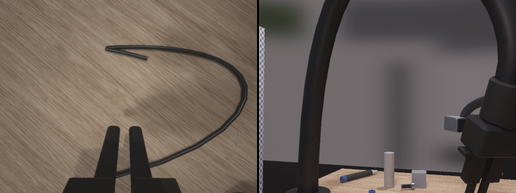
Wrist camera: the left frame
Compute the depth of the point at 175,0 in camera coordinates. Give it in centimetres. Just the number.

15.4

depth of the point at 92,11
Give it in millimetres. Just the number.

156

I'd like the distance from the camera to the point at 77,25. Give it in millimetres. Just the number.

155

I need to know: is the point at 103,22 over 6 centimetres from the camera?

Yes.

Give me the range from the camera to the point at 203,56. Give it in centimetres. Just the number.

14.3

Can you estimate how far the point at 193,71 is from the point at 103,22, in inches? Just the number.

5.6

